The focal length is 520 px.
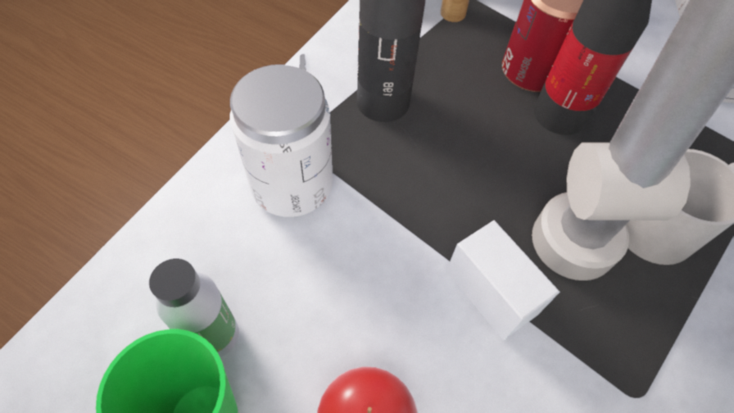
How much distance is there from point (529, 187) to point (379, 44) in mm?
210

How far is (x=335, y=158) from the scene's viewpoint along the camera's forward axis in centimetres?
54.0

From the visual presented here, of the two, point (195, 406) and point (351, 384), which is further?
point (195, 406)

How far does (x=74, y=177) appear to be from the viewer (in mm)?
1239

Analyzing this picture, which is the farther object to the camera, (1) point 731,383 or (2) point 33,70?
(2) point 33,70

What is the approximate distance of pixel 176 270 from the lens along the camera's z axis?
1.122 ft

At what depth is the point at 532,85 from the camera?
58.6 cm

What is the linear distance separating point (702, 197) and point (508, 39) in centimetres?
28.9

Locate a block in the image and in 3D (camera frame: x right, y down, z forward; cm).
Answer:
(500, 279), at (10.7, 5.9, 41.3)

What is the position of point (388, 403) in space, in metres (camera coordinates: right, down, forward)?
(0.015, 0.136, 0.355)

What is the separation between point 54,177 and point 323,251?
103.8cm

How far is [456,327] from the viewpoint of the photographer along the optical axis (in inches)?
17.85

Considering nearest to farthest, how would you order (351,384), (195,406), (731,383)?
1. (351,384)
2. (195,406)
3. (731,383)

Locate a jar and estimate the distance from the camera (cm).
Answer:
[283,138], 39.9 cm

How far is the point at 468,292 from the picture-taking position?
1.505 feet

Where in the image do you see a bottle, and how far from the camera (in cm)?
(192,304), 34.9 cm

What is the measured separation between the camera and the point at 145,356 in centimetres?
34.3

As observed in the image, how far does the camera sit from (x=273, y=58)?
1.465 meters

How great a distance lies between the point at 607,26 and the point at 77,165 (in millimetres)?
1222

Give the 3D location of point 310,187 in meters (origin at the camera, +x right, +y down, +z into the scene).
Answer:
(-0.051, -0.017, 0.464)
